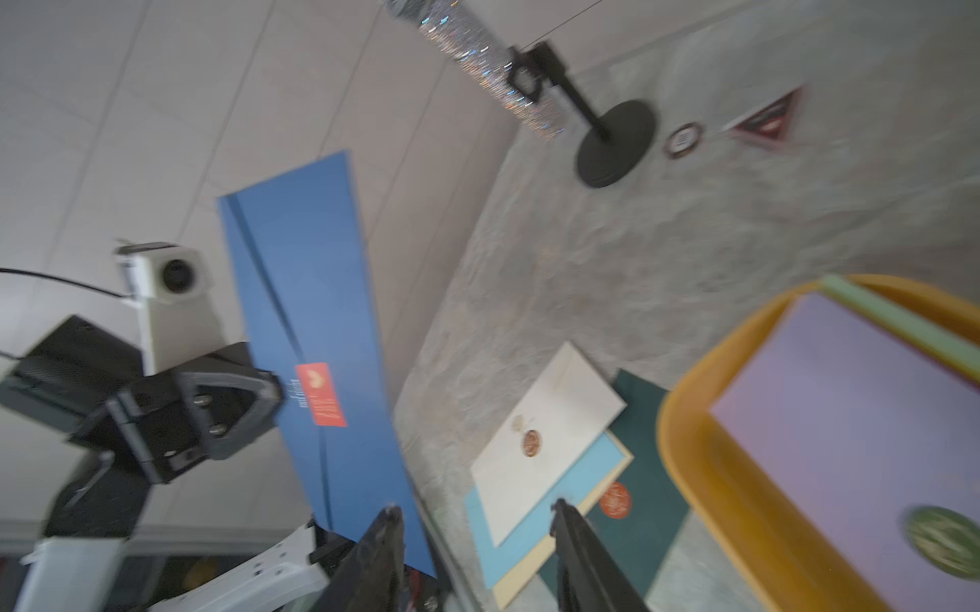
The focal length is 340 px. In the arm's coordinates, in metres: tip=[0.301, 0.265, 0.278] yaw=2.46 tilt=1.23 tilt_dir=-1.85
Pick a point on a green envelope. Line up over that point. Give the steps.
Green envelope: pixel (638, 536)
Spot straight below the gripper: (728, 551)
Error right in the picture: about -0.085 m
Error up in the picture: about 0.015 m
Picture right, in the arm's axes = (cos(yaw), sin(yaw)) = (cos(2.46), sin(2.46)) = (-0.777, 0.630)
Picture up, in the arm's axes = (-sin(yaw), cos(yaw)) = (-0.630, -0.777)
Move = error right * picture right + error up * picture up = -0.085 * (-0.777, 0.630) + 0.015 * (-0.630, -0.777) = (0.057, -0.065) m
Target = tip + move = (0.301, 0.265) + (0.057, -0.065) = (0.358, 0.200) m
Length of the move = sqrt(0.057^2 + (-0.065)^2) = 0.086 m
Lined up already (within 0.02 m)? 0.086 >= 0.02, so no
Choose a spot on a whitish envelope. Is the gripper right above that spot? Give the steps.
Whitish envelope: pixel (569, 404)
Spot straight below the gripper: (728, 551)
Error right in the picture: about -0.134 m
Error up in the picture: about 0.143 m
Picture right, in the arm's axes = (cos(yaw), sin(yaw)) = (cos(2.46), sin(2.46)) = (-0.777, 0.630)
Picture up, in the arm's axes = (-sin(yaw), cos(yaw)) = (-0.630, -0.777)
Move = error right * picture right + error up * picture up = -0.134 * (-0.777, 0.630) + 0.143 * (-0.630, -0.777) = (0.014, -0.196) m
Target = tip + move = (0.301, 0.265) + (0.014, -0.196) = (0.315, 0.069) m
Length of the move = sqrt(0.014^2 + (-0.196)^2) = 0.196 m
Lined up (within 0.02 m)? 0.196 >= 0.02, so no
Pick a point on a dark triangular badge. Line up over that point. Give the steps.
Dark triangular badge: pixel (763, 128)
Spot straight below the gripper: (728, 551)
Error right in the picture: about 0.134 m
Error up in the picture: about 0.329 m
Picture right, in the arm's axes = (cos(yaw), sin(yaw)) = (cos(2.46), sin(2.46)) = (-0.777, 0.630)
Picture up, in the arm's axes = (-sin(yaw), cos(yaw)) = (-0.630, -0.777)
Move = error right * picture right + error up * picture up = 0.134 * (-0.777, 0.630) + 0.329 * (-0.630, -0.777) = (-0.311, -0.171) m
Target = tip + move = (0.301, 0.265) + (-0.311, -0.171) = (-0.010, 0.094) m
Length of the move = sqrt((-0.311)^2 + (-0.171)^2) = 0.355 m
Lined up already (within 0.02 m)? 0.355 >= 0.02, so no
